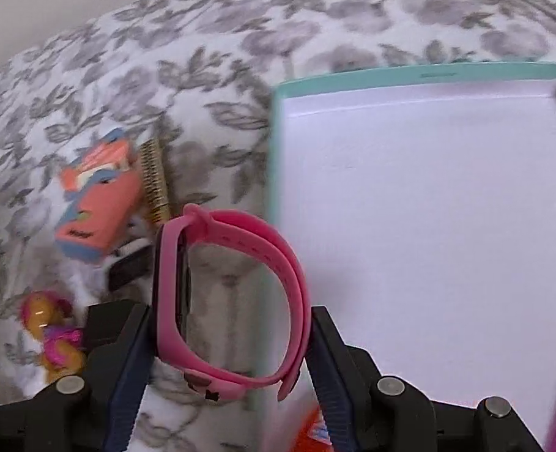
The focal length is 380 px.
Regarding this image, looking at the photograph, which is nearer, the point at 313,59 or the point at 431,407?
the point at 431,407

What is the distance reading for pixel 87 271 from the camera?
0.259 metres

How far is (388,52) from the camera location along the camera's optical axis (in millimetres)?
272

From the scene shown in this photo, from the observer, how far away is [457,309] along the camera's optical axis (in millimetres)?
185

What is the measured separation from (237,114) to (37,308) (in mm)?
206

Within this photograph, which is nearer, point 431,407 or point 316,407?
point 431,407

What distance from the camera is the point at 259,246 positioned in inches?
4.77

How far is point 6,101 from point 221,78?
1.231ft

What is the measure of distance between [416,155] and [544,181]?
9.1 centimetres

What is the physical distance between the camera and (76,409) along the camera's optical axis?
2.49 inches

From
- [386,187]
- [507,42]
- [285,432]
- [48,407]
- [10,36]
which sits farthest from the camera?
[10,36]

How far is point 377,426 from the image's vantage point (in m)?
0.071

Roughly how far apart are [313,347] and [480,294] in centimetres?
13.0

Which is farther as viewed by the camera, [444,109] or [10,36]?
[10,36]

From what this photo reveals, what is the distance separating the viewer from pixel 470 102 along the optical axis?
23.2cm

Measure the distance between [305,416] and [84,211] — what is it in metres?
0.177

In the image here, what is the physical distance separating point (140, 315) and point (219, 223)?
1.53 inches

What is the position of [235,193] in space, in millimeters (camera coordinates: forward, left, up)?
(255, 29, 22)

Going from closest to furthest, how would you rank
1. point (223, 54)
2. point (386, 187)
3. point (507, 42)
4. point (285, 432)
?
1. point (285, 432)
2. point (386, 187)
3. point (507, 42)
4. point (223, 54)

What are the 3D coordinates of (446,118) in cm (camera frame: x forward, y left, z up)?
(23.2, -11.7, 7.1)

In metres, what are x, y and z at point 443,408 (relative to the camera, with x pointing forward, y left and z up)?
(0.075, -0.040, -0.042)

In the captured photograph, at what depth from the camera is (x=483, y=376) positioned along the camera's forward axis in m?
0.167

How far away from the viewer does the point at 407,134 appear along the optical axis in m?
0.236
